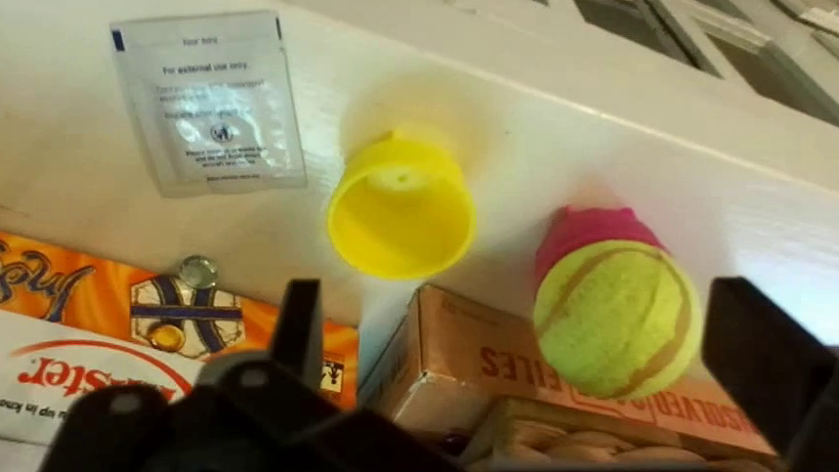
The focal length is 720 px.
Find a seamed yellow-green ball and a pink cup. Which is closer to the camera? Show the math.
Seamed yellow-green ball: at (618, 322), depth ≈ 25.7 cm
Pink cup: at (587, 231), depth ≈ 28.8 cm
Depths: 25.7 < 28.8
Answer: seamed yellow-green ball
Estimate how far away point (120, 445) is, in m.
0.099
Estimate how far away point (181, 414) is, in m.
0.114
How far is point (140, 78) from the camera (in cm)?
27.7
